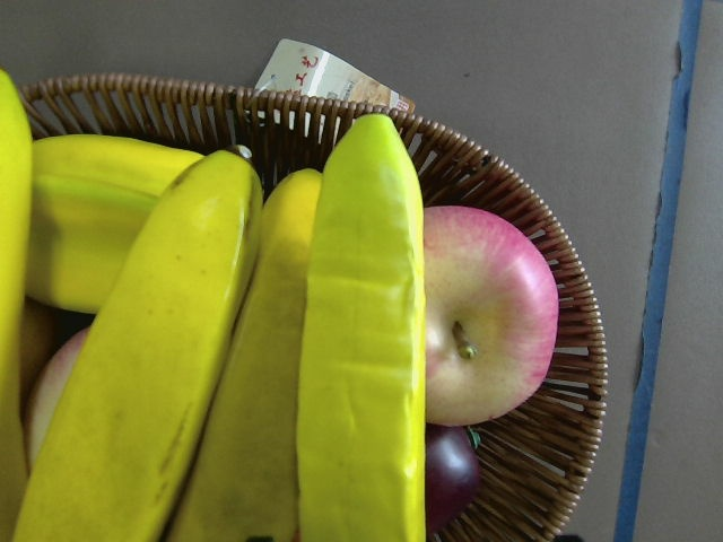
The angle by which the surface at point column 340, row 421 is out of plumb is 67°.
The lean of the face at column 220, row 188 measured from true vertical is 57°.
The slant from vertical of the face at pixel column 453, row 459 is 59°.
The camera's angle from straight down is 3°.
